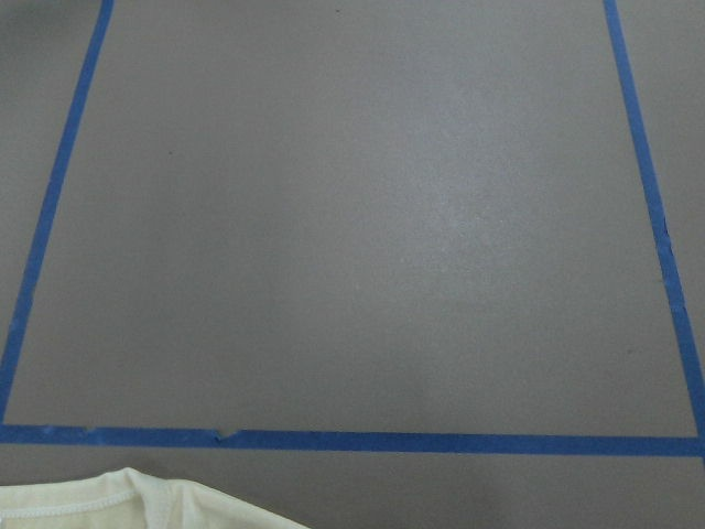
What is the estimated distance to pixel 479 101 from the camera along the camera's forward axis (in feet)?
1.198

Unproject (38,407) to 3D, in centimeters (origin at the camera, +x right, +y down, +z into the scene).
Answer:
(-17.8, 8.1, 28.5)

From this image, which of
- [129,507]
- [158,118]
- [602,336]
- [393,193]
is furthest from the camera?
[158,118]

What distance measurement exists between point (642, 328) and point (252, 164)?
0.871ft

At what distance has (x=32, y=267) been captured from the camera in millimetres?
319

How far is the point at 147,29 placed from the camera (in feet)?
1.295

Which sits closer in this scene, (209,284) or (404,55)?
(209,284)

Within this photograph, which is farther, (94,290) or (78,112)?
(78,112)

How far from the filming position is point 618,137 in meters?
0.352

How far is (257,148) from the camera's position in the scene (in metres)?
0.351

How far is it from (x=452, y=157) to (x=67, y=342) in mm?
268

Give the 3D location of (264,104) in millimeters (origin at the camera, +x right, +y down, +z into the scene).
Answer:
(-64, -114, 366)

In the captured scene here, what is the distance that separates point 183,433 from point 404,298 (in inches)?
5.79

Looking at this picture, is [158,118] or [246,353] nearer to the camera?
[246,353]

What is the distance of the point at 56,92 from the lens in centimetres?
37.2

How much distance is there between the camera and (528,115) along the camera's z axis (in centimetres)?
36.0

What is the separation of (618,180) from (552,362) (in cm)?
13.6

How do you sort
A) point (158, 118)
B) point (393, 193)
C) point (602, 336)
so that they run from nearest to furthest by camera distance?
point (602, 336) < point (393, 193) < point (158, 118)

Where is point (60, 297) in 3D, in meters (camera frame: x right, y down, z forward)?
(-0.180, 0.021, 0.311)

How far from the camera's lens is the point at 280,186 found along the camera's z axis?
1.114ft

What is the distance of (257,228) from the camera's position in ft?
1.075

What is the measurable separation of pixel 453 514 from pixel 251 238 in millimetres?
196

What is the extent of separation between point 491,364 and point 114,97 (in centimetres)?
31.9
